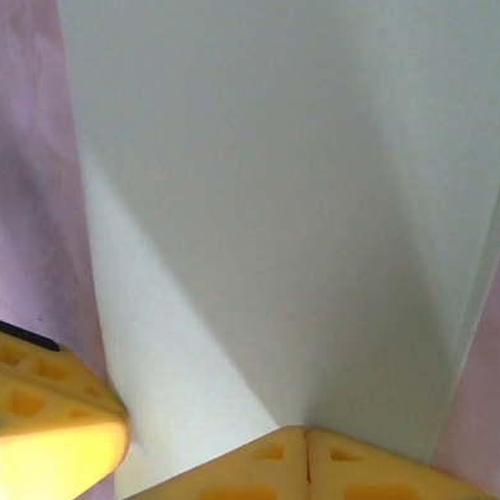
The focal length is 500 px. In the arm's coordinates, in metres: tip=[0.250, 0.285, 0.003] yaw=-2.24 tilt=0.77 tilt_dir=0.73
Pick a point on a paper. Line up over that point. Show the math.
Paper: pixel (306, 172)
Spot straight below the gripper: (309, 454)
Offset right in the picture ≈ 0.001 m
Offset up in the picture ≈ 0.052 m
Picture right, in the arm's axes = (cos(yaw), sin(yaw)) = (cos(-2.24), sin(-2.24)) = (-0.620, -0.784)
Picture up, in the arm's axes = (-sin(yaw), cos(yaw)) = (0.784, -0.620)
Move = offset right * picture right + offset up * picture up = 0.001 * (-0.620, -0.784) + 0.052 * (0.784, -0.620) = (0.040, -0.033) m
Target = tip + move = (0.250, 0.285) + (0.040, -0.033) = (0.290, 0.252) m
Length of the move = sqrt(0.040^2 + (-0.033)^2) = 0.052 m
Lined up already (within 0.02 m)? 0.052 >= 0.02, so no
